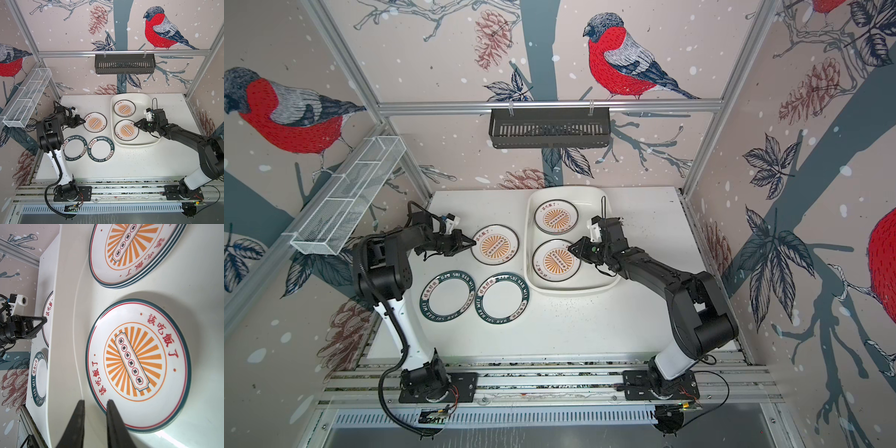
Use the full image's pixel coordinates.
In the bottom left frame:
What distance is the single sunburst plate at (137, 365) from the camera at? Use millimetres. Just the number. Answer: 192
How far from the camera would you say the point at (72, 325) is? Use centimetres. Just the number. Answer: 24.0
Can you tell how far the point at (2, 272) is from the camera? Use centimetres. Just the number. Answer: 52.7
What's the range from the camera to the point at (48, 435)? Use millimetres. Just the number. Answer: 193
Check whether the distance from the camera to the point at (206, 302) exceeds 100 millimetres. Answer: Yes
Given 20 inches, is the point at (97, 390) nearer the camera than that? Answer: Yes
